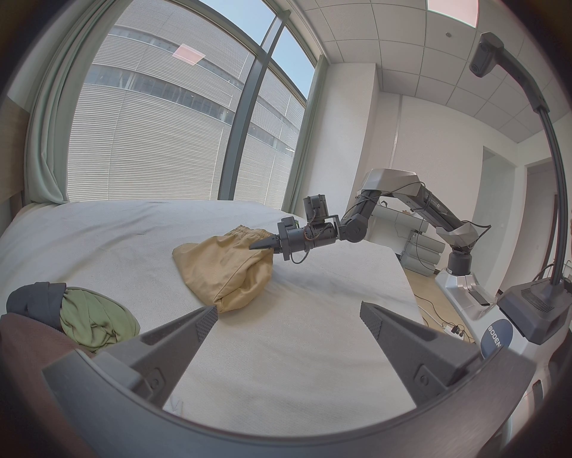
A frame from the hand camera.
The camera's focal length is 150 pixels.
1. How far does the camera sit from the surface at <392, 121>?
A) 6.6 ft
B) 11.8 ft
C) 3.7 ft
A
2. depth check: the surface at <340, 359> vs the surface at <198, 194>, which is farther
A) the surface at <340, 359>
B) the surface at <198, 194>
B
3. How far does the camera sit from the surface at <340, 204>?
A) 3.2 ft
B) 1.5 ft
C) 6.6 ft
C
4. What's the range from the camera to the surface at <383, 138>?
A) 7.0 ft
B) 11.6 ft
A
5. Depth to the surface at <168, 195>, please.
A) 3.3 ft
B) 1.8 ft
C) 12.0 ft
D) 6.3 ft
A
6. What is the depth value of the surface at <152, 296>?
A) 1.5 ft
B) 7.0 ft
C) 0.7 ft
D) 3.2 ft
C
